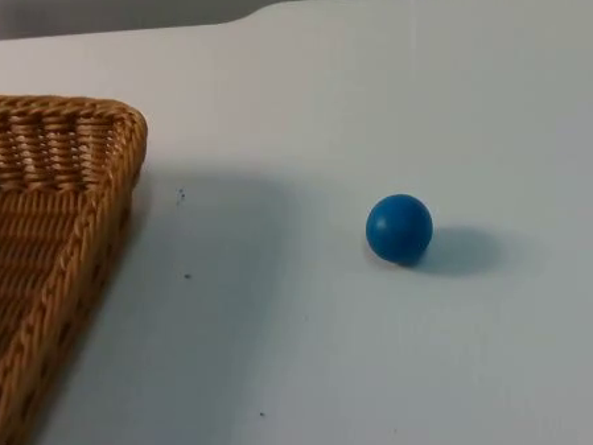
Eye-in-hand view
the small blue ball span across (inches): 1.7
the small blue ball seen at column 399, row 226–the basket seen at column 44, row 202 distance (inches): 9.9
